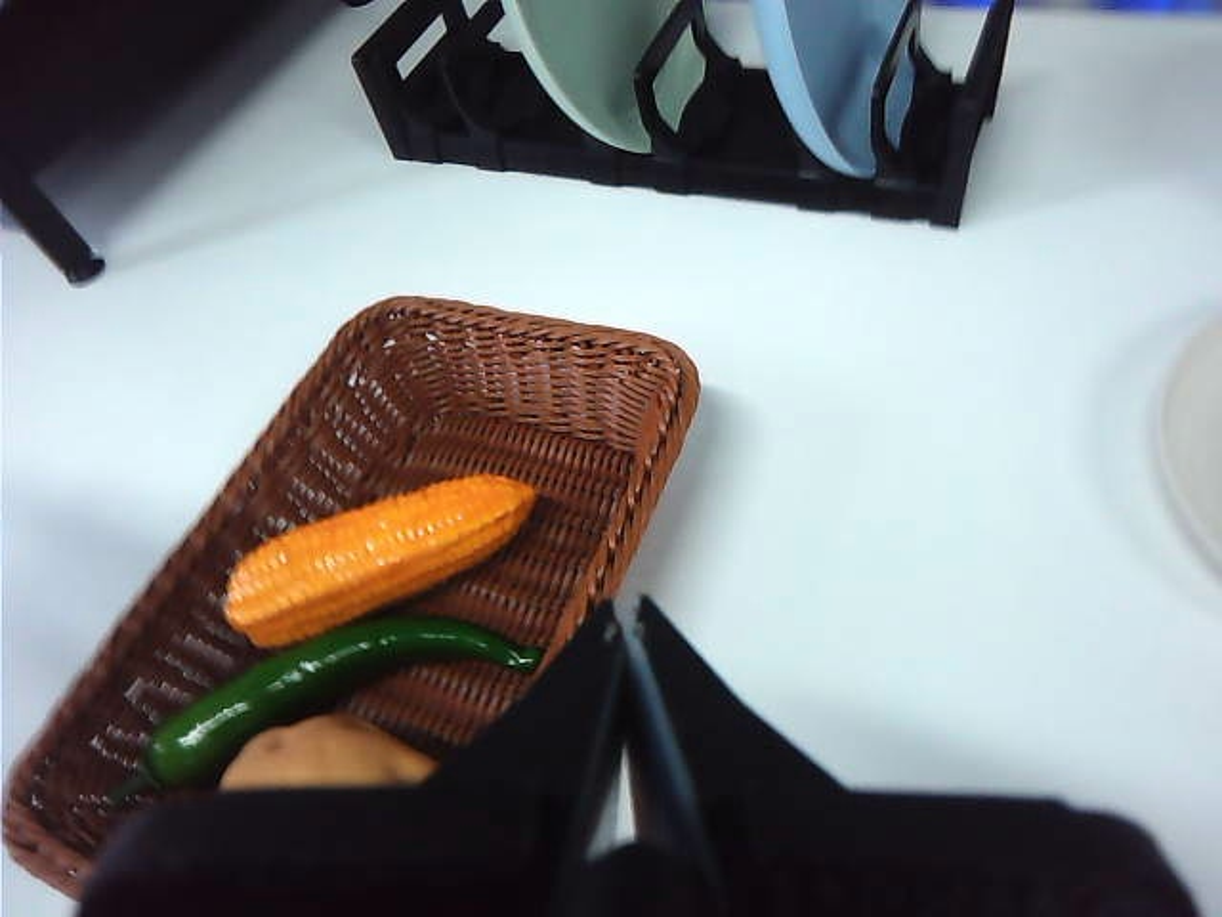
Compute the real length of the corn.
Options: 13.6cm | 26.3cm | 50.8cm
13.6cm
Width of the corn please.
Options: 4.2cm | 2.2cm
4.2cm
i need the depth for the corn
Options: 24.7cm | 36.0cm | 17.0cm
36.0cm
Depth estimate for the tan potato, please.
Options: 20.0cm | 30.6cm
30.6cm
